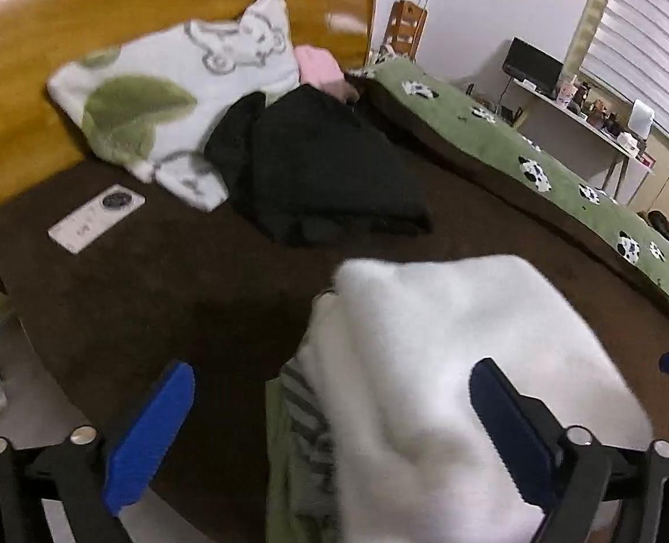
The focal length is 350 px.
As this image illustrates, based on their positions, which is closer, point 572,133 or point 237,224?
point 237,224

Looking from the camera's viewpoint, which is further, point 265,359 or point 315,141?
point 315,141

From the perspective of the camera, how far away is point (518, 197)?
842 millimetres

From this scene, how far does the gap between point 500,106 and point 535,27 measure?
24.40 inches

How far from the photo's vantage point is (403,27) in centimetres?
160.4

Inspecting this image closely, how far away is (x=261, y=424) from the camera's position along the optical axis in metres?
0.32

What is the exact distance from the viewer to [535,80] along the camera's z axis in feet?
5.30

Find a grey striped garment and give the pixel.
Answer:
(308, 419)

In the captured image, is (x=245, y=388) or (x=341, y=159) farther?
(x=341, y=159)

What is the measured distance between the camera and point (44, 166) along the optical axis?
482 mm

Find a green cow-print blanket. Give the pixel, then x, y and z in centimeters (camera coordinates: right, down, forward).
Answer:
(555, 172), at (64.6, -28.5, 86.0)

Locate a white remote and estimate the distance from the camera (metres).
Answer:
[95, 218], 0.444 metres

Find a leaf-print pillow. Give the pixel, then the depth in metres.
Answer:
(176, 97), 0.579 metres

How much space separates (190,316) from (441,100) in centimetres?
87.8

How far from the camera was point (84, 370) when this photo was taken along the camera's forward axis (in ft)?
0.99

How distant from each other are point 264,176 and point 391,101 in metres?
0.50

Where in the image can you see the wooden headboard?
(95,0)

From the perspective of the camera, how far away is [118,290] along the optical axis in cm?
37.7

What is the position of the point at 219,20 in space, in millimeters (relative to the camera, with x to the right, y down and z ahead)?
(-271, -597, 658)

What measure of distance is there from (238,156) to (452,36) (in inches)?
80.33

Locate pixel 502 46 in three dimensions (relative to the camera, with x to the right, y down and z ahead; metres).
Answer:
(1.067, -1.416, 1.722)

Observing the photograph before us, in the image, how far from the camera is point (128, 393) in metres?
0.30

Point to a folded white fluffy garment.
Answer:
(446,379)
